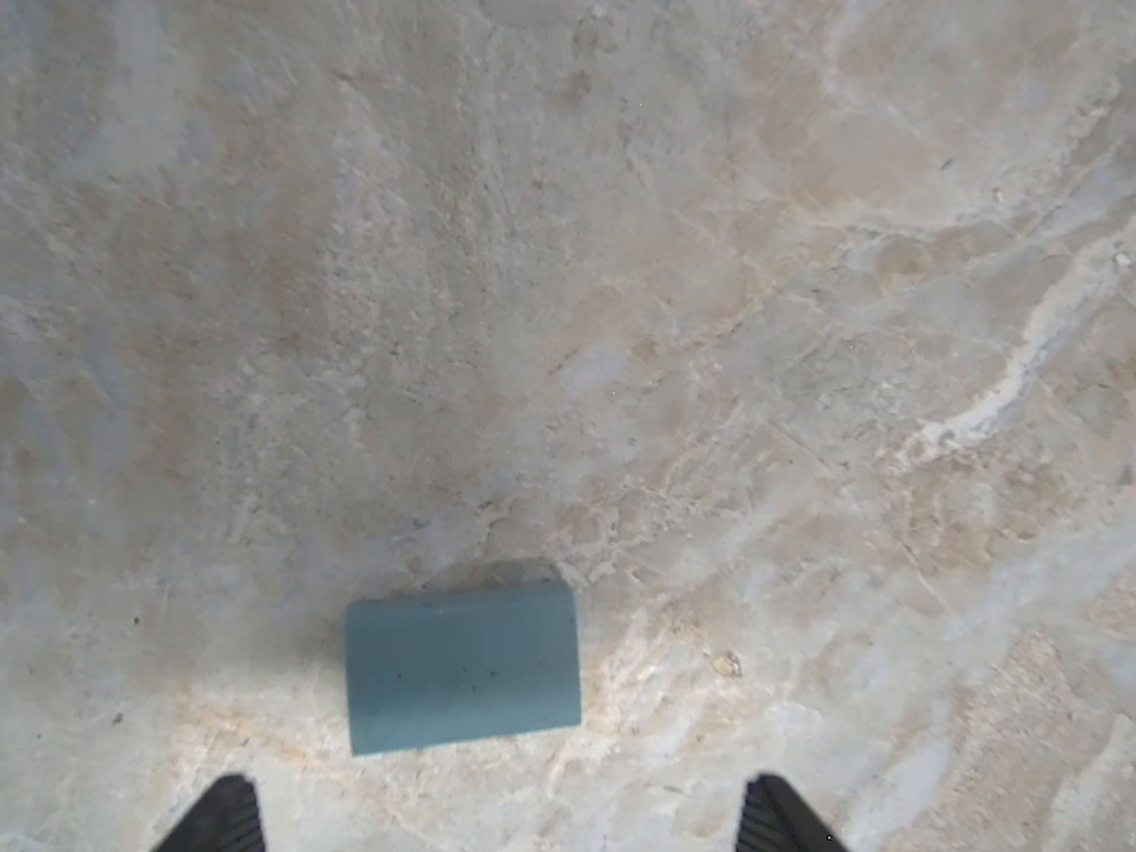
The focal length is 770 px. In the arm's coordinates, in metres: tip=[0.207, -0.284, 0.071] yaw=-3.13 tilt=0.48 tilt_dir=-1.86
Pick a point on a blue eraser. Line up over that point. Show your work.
Blue eraser: pixel (464, 665)
Spot straight below the gripper: (467, 655)
Gap right in the image ~ -0.001 m
Gap up in the image ~ -0.002 m
Image right, in the arm's axes = (cos(yaw), sin(yaw)) = (cos(-3.13), sin(-3.13)) = (-1.000, -0.012)
Image up, in the arm's axes = (-sin(yaw), cos(yaw)) = (0.012, -1.000)
Move = gap right * image right + gap up * image up = -0.001 * (-1.000, -0.012) + (-0.002) * (0.012, -1.000) = (0.001, 0.002) m
Goal = tip + move = (0.207, -0.284) + (0.001, 0.002) = (0.208, -0.282) m
Length of the move = sqrt(0.001**2 + 0.002**2) = 0.002 m
Lined up before the move (within 0.02 m)? 0.002 < 0.02, so yes
